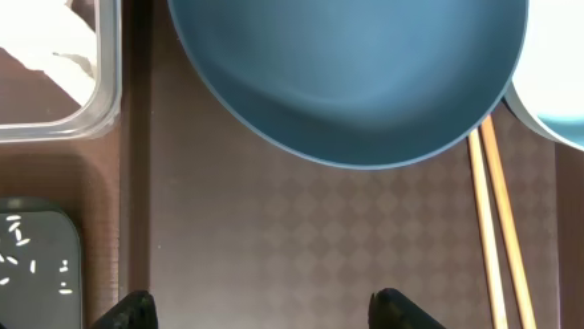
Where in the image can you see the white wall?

I don't see the white wall anywhere in the frame.

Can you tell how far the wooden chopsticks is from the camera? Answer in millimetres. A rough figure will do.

Approximately 295 mm.

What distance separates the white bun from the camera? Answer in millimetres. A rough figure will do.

I can't spot any white bun.

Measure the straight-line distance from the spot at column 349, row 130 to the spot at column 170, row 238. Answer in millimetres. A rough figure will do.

Best guess: 124 mm.

